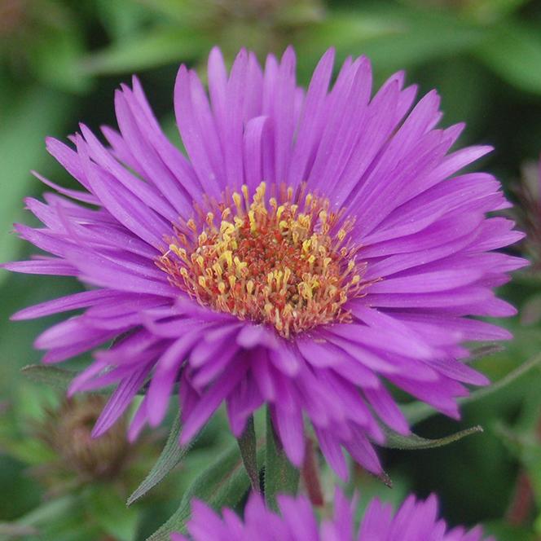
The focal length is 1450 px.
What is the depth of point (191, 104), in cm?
12.2
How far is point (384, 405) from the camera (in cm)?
10.5
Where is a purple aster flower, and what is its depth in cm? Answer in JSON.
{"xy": [332, 528], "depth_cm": 9.9}
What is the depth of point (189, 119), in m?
0.123
